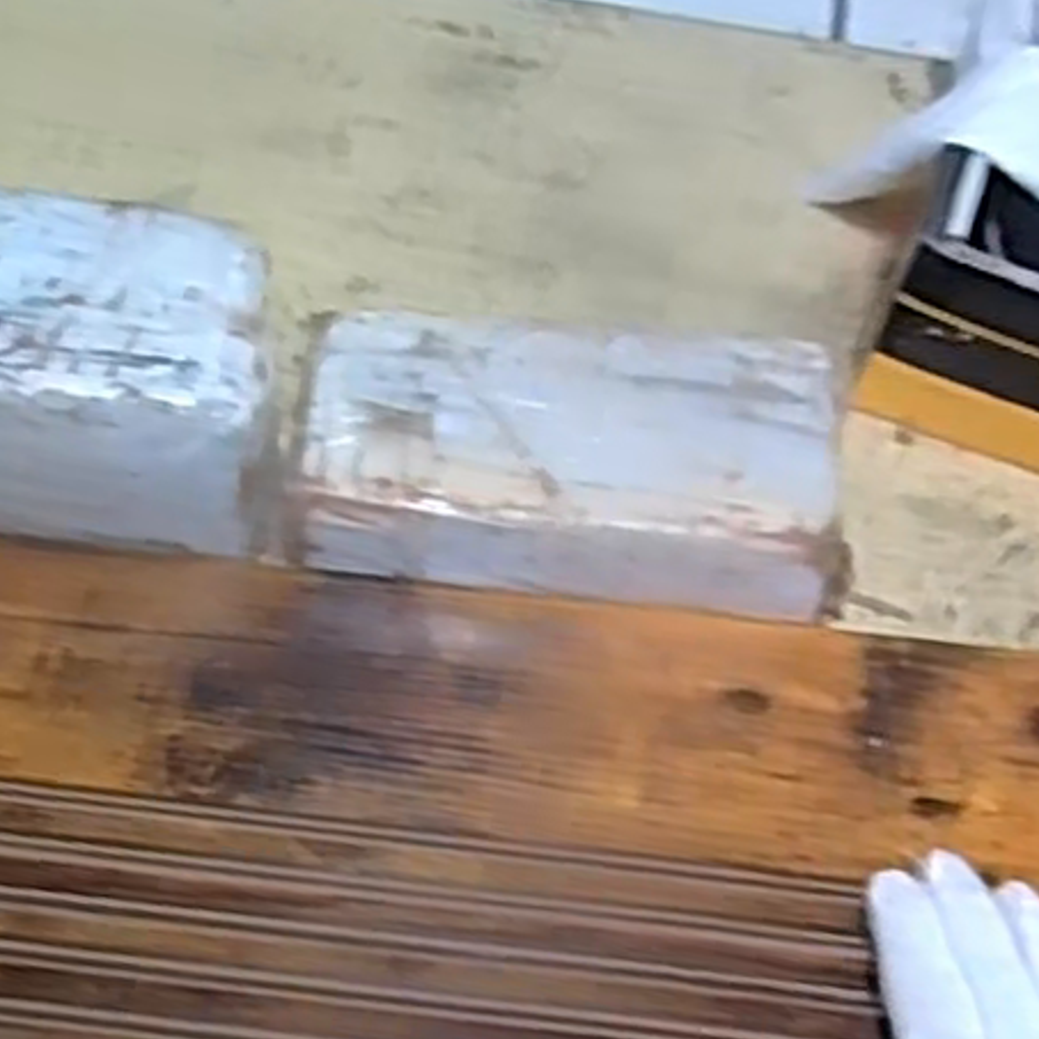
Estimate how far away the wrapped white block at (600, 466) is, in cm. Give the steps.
Edge pixels: (296, 446), (840, 486)
Actual size ≈ 21.2 cm
Size in pixels = √((840 - 296)² + (486 - 446)²) = 545 px
Focal length ≈ 1500 px
Depth = focal length · actual size / size in pixels = 1500 · 21.2 / 545 = 58.3 cm
